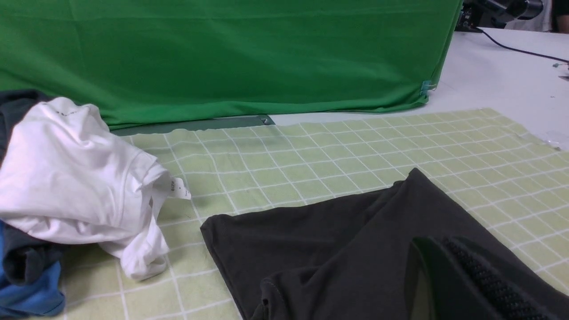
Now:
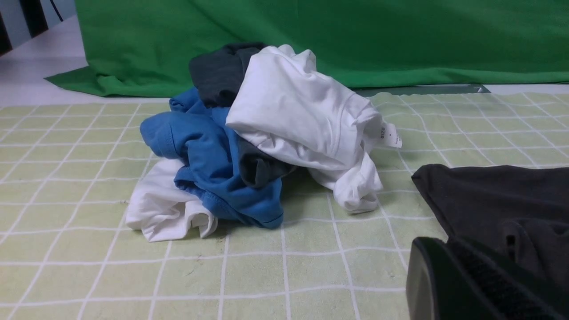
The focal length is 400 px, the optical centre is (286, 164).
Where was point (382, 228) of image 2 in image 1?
[169, 292]
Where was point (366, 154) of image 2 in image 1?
[153, 218]
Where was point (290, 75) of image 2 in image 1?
[64, 143]
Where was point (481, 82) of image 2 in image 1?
[267, 112]
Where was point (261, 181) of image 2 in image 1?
[33, 275]
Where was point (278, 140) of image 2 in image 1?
[53, 221]
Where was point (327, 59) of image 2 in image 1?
[122, 94]
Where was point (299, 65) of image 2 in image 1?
[74, 131]
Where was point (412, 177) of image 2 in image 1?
[201, 227]
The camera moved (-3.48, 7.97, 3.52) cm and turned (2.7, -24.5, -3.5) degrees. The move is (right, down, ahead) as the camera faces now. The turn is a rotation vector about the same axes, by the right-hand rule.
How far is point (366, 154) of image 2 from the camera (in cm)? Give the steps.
In image 1: (153, 218)
Lens distortion: small
Without the rotation = (153, 218) rotated by (-2.7, 24.5, 3.5) degrees = (325, 232)
Shift in y = 232 - 154 = 78 px
Pixels from centre = 232 - 164 = 68 px
Depth = (focal length * move down - pixels from centre * move ahead) / shift = (400 * 7.97 - 68 * 3.52) / 78 = (3188 - 239.36) / 78 = 2948.64 / 78 = 37.8 cm
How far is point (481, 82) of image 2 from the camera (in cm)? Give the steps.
In image 1: (267, 112)
Lens distortion: small
Without the rotation = (267, 112) rotated by (-2.7, 24.5, 3.5) degrees = (448, 133)
Shift in y = 133 - 82 = 51 px
Pixels from centre = 133 - 164 = -31 px
Depth = (focal length * move down - pixels from centre * move ahead) / shift = (400 * 7.97 - (-31) * 3.52) / 51 = (3188 - (-109.12)) / 51 = 3297.12 / 51 = 64.6 cm
